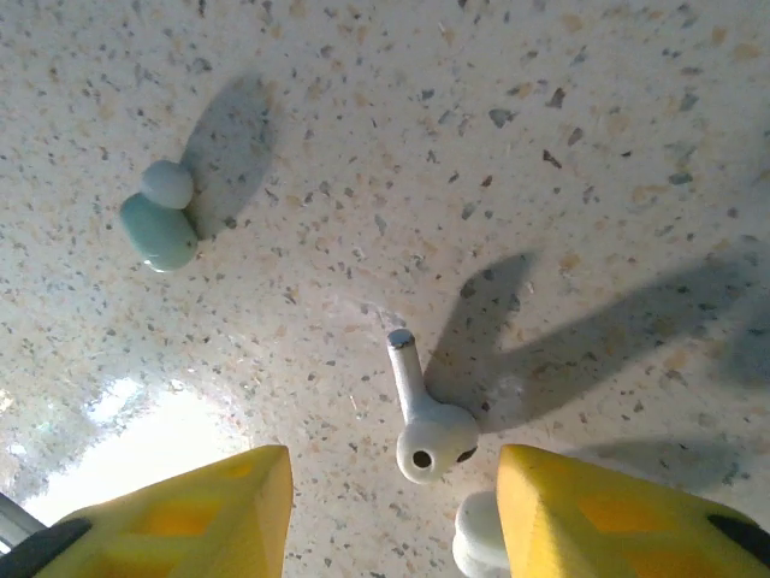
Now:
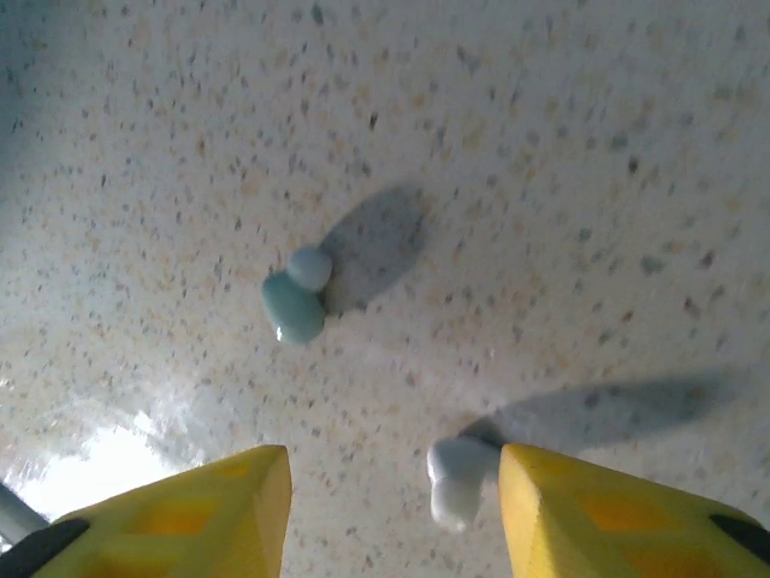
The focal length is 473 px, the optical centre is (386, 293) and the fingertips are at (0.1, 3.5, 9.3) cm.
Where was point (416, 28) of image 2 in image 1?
out of view
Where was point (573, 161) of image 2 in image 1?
[401, 8]
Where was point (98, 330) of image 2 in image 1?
[9, 296]
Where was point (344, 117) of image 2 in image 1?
[175, 8]
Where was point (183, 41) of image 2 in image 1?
out of view
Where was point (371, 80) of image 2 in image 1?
out of view
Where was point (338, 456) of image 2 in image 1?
[241, 394]
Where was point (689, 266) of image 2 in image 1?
[542, 109]
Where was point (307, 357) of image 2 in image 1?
[193, 289]
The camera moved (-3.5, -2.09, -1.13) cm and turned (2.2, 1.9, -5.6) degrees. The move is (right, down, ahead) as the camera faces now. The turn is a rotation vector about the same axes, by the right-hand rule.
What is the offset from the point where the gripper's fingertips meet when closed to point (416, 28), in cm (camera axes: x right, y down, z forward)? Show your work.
Match in image 1: out of view, so can't triangulate
Depth by eye ≈ 10.6 cm
Right of the camera = (x - centre x) * depth / focal length = (416 - 386) * 10.6 / 473 = 0.7 cm
Down from the camera = (y - centre y) * depth / focal length = (28 - 293) * 10.6 / 473 = -5.9 cm
Offset = (right, down, depth) - fingertips = (0.7, -5.9, 10.6) - (0.1, 3.5, 9.3) = (0.6, -9.4, 1.3) cm
Between the fingers? no
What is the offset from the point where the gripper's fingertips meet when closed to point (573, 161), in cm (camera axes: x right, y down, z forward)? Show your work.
Match in image 1: (401, 8)
Lens distortion: small
Corrected for the turn = (401, 8) rotated by (-2.2, -1.9, 5.6) degrees = (411, 35)
Shift in x = 411 - 573 = -162 px
Pixels from centre = 411 - 386 = 25 px
Depth = (focal length * move right - pixels from centre * move ahead) / shift = (473 * (-3.5) - 25 * (-1.13)) / (-162) = (-1655.5 - (-28.25)) / (-162) = -1627.25 / (-162) = 10.0 cm
Right of the camera = (x - centre x) * depth / focal length = (573 - 386) * 10.0 / 473 = 4.0 cm
Down from the camera = (y - centre y) * depth / focal length = (161 - 293) * 10.0 / 473 = -2.8 cm
Offset = (right, down, depth) - fingertips = (4.0, -2.8, 10.0) - (0.1, 3.5, 9.3) = (3.9, -6.3, 0.7) cm
Between the fingers? no
